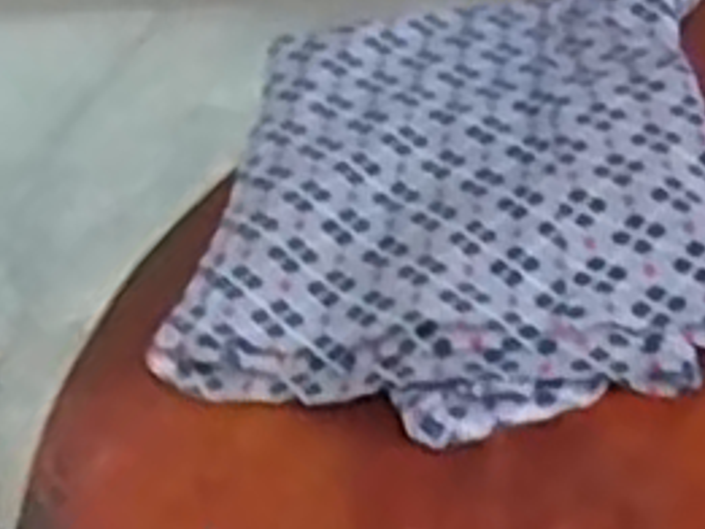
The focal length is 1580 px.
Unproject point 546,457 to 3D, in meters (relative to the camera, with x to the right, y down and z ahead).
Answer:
(0.084, 0.083, 0.688)

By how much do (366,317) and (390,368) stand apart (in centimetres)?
3.3

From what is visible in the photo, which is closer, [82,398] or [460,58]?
[82,398]

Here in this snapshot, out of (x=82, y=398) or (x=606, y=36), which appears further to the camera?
(x=606, y=36)

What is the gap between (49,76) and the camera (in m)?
2.273

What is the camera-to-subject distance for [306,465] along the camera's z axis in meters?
0.698

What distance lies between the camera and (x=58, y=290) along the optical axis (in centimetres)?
179.2

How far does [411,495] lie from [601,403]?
0.096 m

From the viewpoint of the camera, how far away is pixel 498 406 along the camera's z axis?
70.1cm

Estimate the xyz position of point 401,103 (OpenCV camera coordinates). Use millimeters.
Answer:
(27, -89, 872)

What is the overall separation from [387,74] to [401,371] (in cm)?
24.6

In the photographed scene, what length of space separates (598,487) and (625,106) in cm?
23.0

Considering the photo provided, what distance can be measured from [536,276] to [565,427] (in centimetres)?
7.7

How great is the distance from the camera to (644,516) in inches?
25.55

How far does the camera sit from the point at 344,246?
78.2 centimetres

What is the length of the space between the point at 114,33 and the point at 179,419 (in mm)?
1657

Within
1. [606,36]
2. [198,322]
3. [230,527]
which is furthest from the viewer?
[606,36]

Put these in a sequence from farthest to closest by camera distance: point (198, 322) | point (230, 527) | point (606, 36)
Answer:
point (606, 36) → point (198, 322) → point (230, 527)

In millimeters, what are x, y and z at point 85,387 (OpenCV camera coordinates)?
(-125, 57, 756)

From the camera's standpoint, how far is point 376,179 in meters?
0.815

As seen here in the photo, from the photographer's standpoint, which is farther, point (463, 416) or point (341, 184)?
point (341, 184)

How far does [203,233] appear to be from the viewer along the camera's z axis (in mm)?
813

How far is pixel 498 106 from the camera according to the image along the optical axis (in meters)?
0.846
